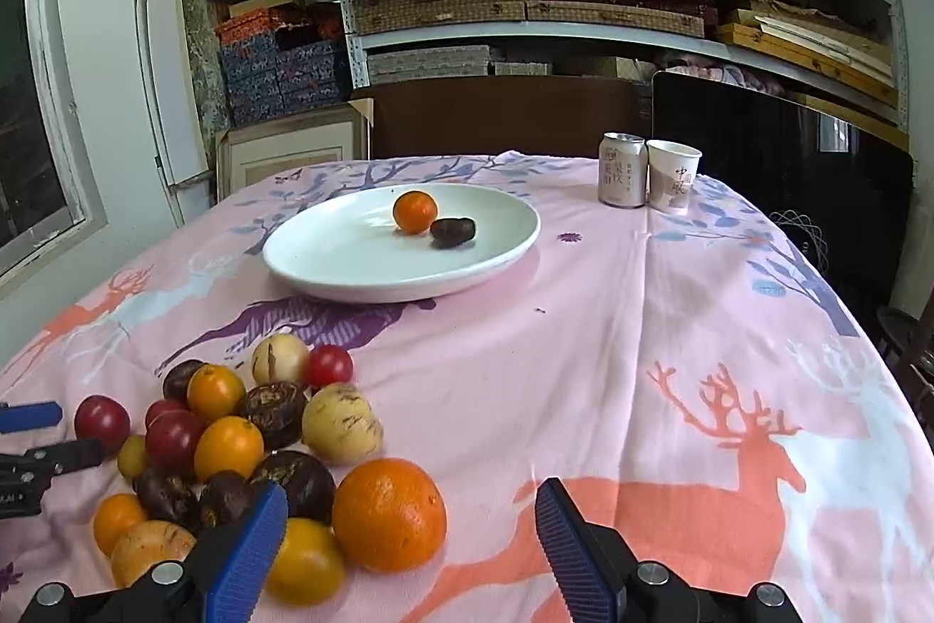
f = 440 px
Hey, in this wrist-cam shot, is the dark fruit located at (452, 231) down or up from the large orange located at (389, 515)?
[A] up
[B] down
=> [A]
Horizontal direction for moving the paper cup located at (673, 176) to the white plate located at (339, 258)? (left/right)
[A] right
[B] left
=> [B]
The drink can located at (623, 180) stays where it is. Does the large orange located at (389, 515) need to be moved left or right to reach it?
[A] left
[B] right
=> [B]
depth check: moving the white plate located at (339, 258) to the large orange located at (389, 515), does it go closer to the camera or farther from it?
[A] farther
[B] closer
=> [B]
